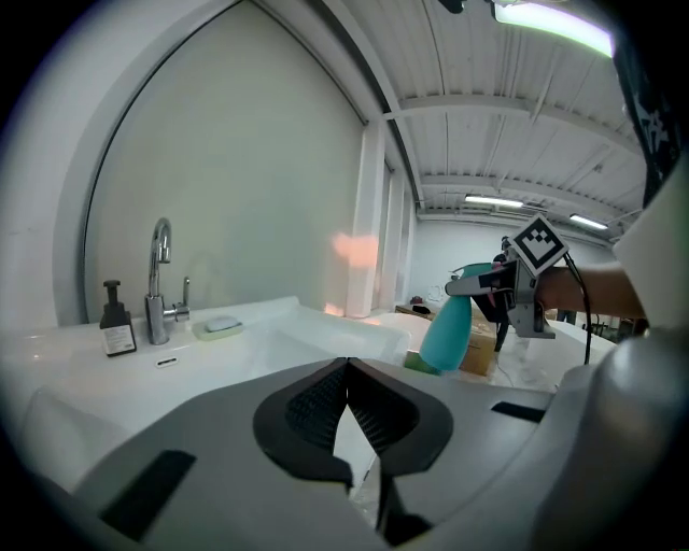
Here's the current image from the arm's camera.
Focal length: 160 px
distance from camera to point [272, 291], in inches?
Approx. 29.3 in.
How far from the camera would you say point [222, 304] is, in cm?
Approx. 52.9 cm.
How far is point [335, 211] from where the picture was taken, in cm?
Approx. 114.7 cm.
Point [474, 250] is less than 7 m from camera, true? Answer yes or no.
Yes.
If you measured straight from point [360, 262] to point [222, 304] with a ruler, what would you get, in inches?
Approx. 43.6 in.
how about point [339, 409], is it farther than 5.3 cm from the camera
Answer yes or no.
Yes.
